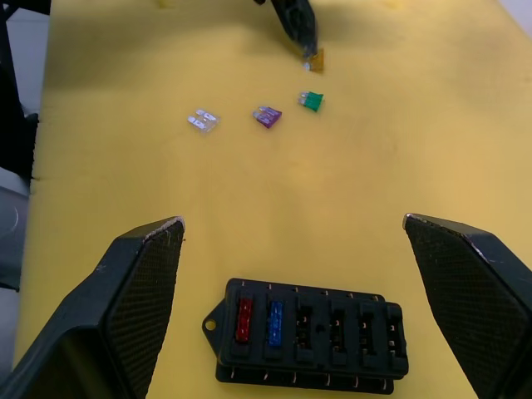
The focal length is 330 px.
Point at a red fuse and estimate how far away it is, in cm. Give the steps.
Pixel: (246, 302)
Edges: (241, 342), (246, 298)
Size in pixels = sqrt((246 - 241)^2 + (342 - 298)^2) = 44 px
True size: about 2.0 cm
Distance from the camera = focal length * true size / size in pixels = 330 * 2.0 / 44 = 15.0 cm
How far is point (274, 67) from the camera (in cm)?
27.8
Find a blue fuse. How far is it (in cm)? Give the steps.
Pixel: (276, 307)
Edges: (274, 346), (276, 301)
Size in pixels = sqrt((276 - 274)^2 + (346 - 301)^2) = 45 px
True size: about 2.0 cm
Distance from the camera = focal length * true size / size in pixels = 330 * 2.0 / 45 = 14.7 cm
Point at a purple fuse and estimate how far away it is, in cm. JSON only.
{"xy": [268, 115], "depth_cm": 24.6}
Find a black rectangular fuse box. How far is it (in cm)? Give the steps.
Pixel: (272, 332)
Edges: (202, 328), (405, 343)
Size in pixels = sqrt((405 - 202)^2 + (343 - 328)^2) = 204 px
True size: about 10.2 cm
Distance from the camera = focal length * true size / size in pixels = 330 * 10.2 / 204 = 16.5 cm
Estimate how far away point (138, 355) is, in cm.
6.7
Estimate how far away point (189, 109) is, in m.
0.248
